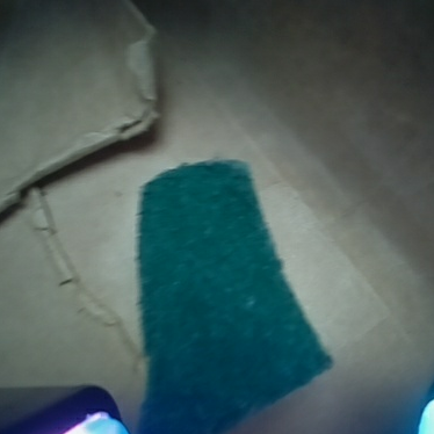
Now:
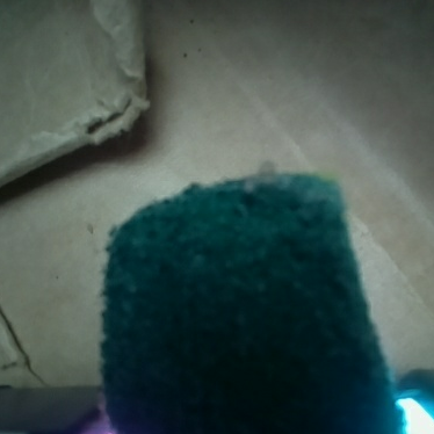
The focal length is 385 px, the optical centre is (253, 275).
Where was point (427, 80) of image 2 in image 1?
[333, 99]
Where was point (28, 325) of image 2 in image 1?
[79, 257]
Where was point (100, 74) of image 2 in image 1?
[125, 96]
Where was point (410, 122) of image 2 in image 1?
[324, 125]
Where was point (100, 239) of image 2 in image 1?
[125, 201]
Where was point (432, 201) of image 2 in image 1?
[339, 176]
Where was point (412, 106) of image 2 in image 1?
[325, 115]
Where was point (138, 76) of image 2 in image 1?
[154, 98]
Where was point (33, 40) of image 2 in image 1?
[77, 70]
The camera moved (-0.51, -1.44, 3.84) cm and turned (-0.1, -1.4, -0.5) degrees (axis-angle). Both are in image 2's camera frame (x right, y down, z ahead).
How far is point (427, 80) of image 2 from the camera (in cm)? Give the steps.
Same point in image 1: (333, 99)
Lens distortion: too large to triangulate
Depth by eye: about 6.3 cm
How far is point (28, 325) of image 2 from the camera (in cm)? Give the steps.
Same point in image 1: (79, 257)
Lens distortion: too large to triangulate
Depth by eye: about 6.6 cm
